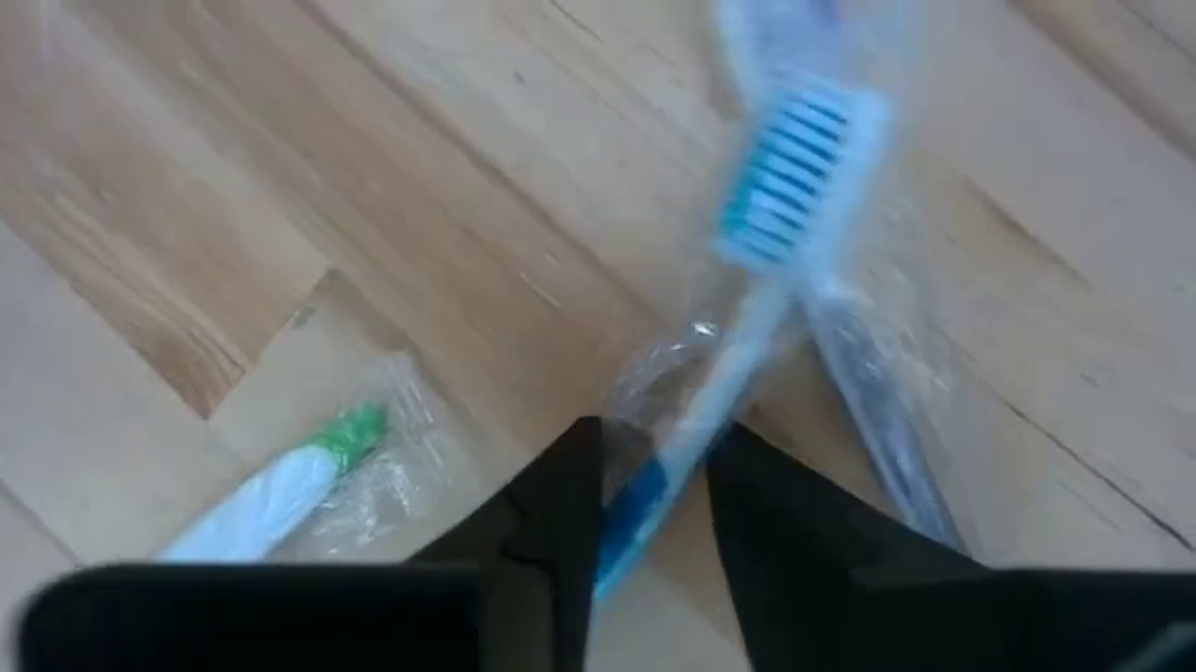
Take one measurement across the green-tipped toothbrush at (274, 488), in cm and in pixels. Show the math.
Real size ≈ 1.3 cm
Edges: (261, 471), (300, 521)
Apparent size = √((300 - 261)² + (521 - 471)²) = 63 px
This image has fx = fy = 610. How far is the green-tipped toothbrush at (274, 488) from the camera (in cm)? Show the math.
Distance = focal length × real size / apparent size = 610 × 1.3 / 63 = 12.6 cm
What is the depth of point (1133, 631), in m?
0.036
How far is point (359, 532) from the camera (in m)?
0.118
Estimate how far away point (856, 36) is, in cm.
10.0
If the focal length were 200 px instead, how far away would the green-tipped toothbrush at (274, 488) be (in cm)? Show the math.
Distance = focal length × real size / apparent size = 200 × 1.3 / 63 = 4.1 cm
